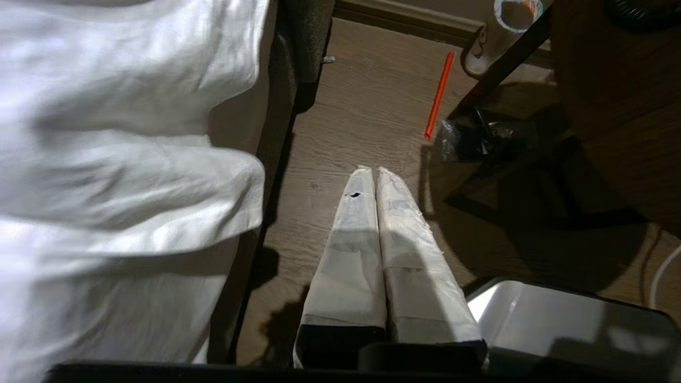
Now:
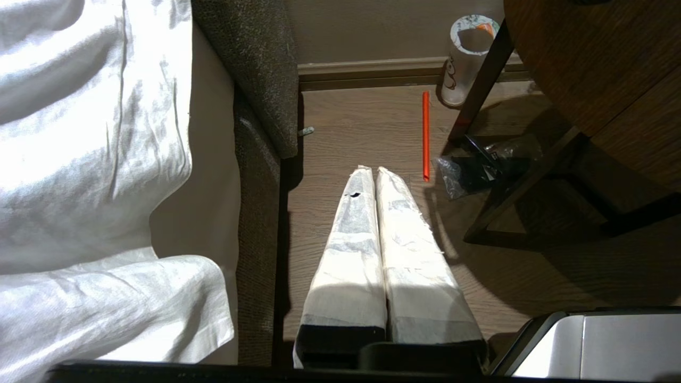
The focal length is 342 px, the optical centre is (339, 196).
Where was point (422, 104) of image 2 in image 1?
[444, 64]
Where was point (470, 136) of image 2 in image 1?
[478, 108]
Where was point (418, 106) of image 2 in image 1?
[440, 65]
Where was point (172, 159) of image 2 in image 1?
[245, 68]
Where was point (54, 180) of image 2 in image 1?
[167, 65]
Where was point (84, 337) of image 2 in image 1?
[170, 192]
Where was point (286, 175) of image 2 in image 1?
[300, 98]
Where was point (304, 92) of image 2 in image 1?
[334, 18]
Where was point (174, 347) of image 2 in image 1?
[222, 218]
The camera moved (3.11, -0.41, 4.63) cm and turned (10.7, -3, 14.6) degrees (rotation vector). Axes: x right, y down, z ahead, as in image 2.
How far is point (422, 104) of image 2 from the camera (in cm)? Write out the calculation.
Same point in image 1: (444, 64)
Lens distortion: small
With the camera's turn undone = (444, 64) rotated by (-10.7, 3, -14.6) degrees = (430, 108)
Shift in x = 430 − 422 = 8 px, too small to triangulate
Estimated depth ≈ 84.1 cm
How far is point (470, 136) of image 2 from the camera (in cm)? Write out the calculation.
Same point in image 1: (478, 108)
Lens distortion: small
With the camera's turn undone = (478, 108) rotated by (-10.7, 3, -14.6) degrees = (475, 138)
Shift in x = 475 − 470 = 5 px, too small to triangulate
Estimated depth ≈ 76.7 cm
